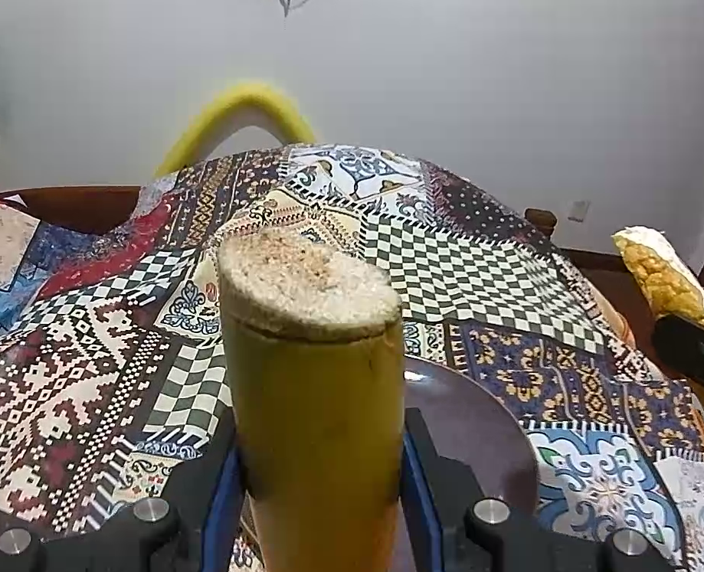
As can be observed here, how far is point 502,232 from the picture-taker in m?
0.613

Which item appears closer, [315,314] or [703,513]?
[315,314]

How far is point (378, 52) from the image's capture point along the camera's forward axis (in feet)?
4.223

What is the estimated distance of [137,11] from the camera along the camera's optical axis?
109.0 centimetres

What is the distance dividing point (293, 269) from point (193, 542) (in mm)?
52

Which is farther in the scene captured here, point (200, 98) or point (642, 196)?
point (642, 196)

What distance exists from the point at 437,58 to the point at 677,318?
1386 millimetres

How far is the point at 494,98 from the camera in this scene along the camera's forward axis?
1.412 metres

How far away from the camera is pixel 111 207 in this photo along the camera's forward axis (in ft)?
2.598

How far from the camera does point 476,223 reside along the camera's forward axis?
618 mm

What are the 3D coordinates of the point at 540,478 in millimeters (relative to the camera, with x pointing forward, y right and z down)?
(280, 128, 127)

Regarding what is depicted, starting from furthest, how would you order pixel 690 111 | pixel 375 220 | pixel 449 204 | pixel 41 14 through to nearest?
1. pixel 690 111
2. pixel 41 14
3. pixel 449 204
4. pixel 375 220

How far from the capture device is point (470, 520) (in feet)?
0.239

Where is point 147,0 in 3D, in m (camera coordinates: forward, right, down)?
(1.080, -0.571, -0.829)

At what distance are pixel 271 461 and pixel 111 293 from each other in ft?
1.333

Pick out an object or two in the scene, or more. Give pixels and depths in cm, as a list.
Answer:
- patchwork bedspread (16,374): 26.5 cm
- dark purple plate (476,444): 29.8 cm

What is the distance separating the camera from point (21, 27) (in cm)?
101.4

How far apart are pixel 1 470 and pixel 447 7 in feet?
4.841
